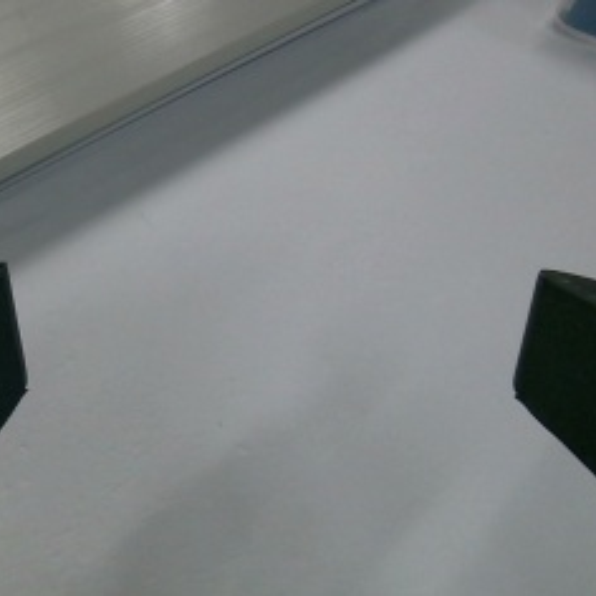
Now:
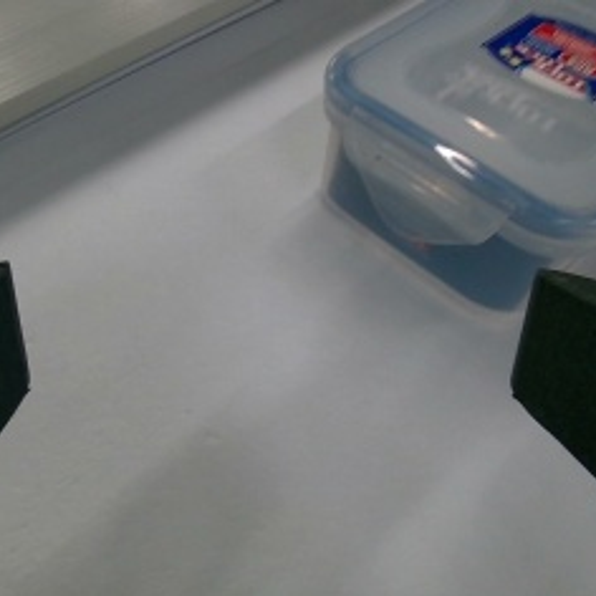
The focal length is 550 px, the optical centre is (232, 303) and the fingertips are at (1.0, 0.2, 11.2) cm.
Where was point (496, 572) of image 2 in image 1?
[516, 577]
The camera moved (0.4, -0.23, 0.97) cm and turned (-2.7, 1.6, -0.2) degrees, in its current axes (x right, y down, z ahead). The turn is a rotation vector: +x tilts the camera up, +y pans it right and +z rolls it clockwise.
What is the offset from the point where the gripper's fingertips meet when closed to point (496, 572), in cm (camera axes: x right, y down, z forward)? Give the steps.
Same point in image 1: (516, 577)
Lens distortion: small
Without the rotation = (516, 577) rotated by (2.7, -1.6, 0.2) degrees = (490, 543)
Disparity in y = 543 - 572 = -29 px
Pixels from centre = 543 - 303 = 240 px
Depth = (focal length * move down - pixels from centre * move ahead) / disparity = (550 * (-0.23) - 240 * 0.97) / (-29) = (-126.5 - 232.8) / (-29) = -359.3 / (-29) = 12.4 cm
Right of the camera = (x - centre x) * depth / focal length = (496 - 232) * 12.4 / 550 = 6.0 cm
Down from the camera = (y - centre y) * depth / focal length = (572 - 303) * 12.4 / 550 = 6.1 cm
Offset = (right, down, depth) - fingertips = (6.0, 6.1, 12.4) - (1.0, 0.2, 11.2) = (5.0, 5.9, 1.2) cm
Between the fingers? no
